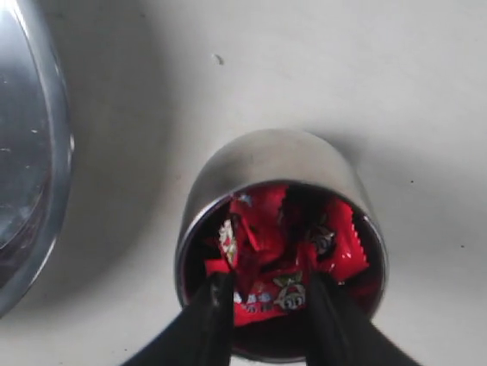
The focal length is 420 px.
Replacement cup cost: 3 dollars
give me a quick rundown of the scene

A shiny metal cup holding several small red-wrapped packets sits on a pale surface. Part of a round, shiny metal item shows at the left edge. Two dark, blurry gripper fingers reach in from the bottom.

What distance is the sweet at <263, 298> from the robot's fingertips? Answer in a sentence.

Distance from the claw tips to the sweet at <263, 298> is estimated at 2.2 centimeters.

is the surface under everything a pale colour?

Yes, pale grey-white.

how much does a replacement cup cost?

3 dollars

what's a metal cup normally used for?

It's normally used for holding drinks.

